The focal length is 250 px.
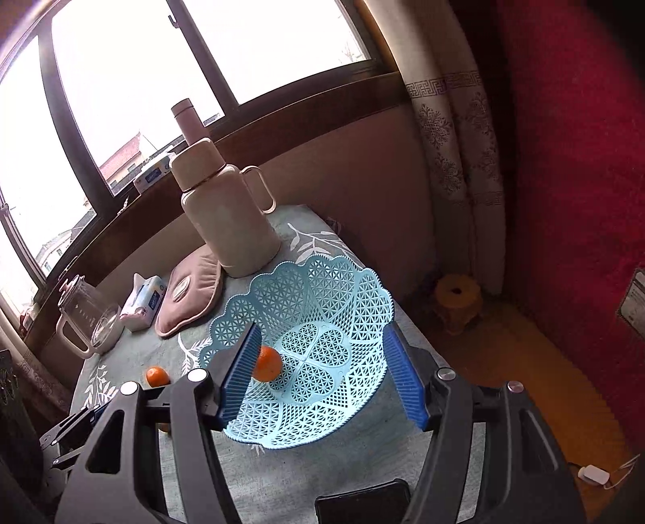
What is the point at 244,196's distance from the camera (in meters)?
0.391

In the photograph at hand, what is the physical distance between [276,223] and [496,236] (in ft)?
2.459

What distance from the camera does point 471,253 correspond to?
2.664 feet

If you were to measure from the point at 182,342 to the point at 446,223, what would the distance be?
0.882 meters

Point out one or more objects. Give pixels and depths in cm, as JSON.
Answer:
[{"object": "small orange", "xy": [268, 363], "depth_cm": 22.1}]

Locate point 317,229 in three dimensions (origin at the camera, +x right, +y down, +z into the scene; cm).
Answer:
(-0.4, -6.6, 46.8)

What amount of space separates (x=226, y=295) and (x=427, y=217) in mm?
784

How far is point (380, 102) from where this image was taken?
619 mm

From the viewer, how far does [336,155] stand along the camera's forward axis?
26.19 inches

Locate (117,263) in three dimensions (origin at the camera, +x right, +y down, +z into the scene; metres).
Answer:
(-0.610, -0.004, 0.563)

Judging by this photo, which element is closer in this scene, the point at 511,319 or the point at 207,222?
the point at 207,222

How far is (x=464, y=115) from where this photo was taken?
1.772 ft

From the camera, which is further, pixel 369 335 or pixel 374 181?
pixel 374 181

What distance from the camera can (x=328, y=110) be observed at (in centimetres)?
59.2

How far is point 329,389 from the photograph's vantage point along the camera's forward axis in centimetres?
22.2

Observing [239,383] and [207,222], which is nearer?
[239,383]

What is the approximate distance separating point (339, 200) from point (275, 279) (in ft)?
1.591

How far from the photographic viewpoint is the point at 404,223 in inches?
33.48
